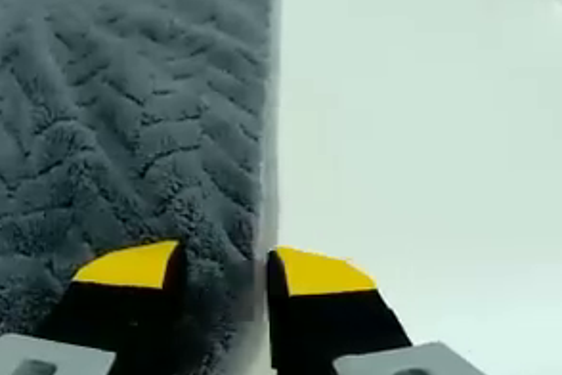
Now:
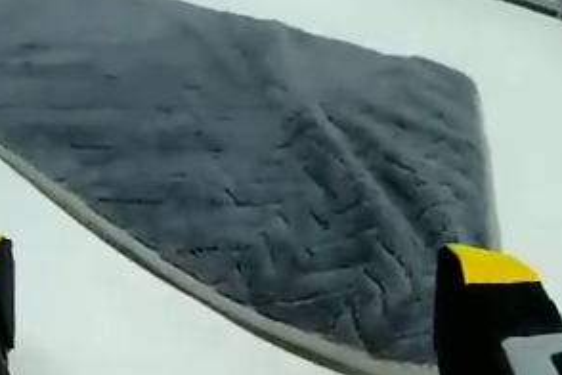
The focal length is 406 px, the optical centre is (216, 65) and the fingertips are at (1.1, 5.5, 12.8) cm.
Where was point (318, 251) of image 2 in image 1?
out of view
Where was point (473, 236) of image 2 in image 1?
[224, 195]
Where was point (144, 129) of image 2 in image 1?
out of view
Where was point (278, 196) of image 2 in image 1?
out of view
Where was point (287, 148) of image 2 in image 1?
out of view
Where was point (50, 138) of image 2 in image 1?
out of view
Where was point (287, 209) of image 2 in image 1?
out of view
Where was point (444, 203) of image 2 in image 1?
[182, 150]
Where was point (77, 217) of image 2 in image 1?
out of view
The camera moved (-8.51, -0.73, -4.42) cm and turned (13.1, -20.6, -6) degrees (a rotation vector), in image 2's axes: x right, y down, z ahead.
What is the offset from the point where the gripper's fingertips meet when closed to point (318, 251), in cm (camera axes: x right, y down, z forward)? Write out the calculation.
Match in image 1: out of view, so can't triangulate
Estimated depth ~ 15.9 cm
Right of the camera ~ 4.4 cm
Down from the camera ~ 8.1 cm
Offset = (right, down, depth) - fingertips = (4.4, 8.1, 15.9) - (1.1, 5.5, 12.8) = (3.3, 2.6, 3.1) cm
Between the fingers? no
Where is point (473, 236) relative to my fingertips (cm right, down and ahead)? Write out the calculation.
Match in image 1: (224, 195)
Lens distortion: too large to triangulate
Estimated depth ~ 16.1 cm
Right of the camera ~ 12.9 cm
Down from the camera ~ 8.6 cm
Offset = (right, down, depth) - fingertips = (12.9, 8.6, 16.1) - (1.1, 5.5, 12.8) = (11.8, 3.1, 3.3) cm
Between the fingers? no
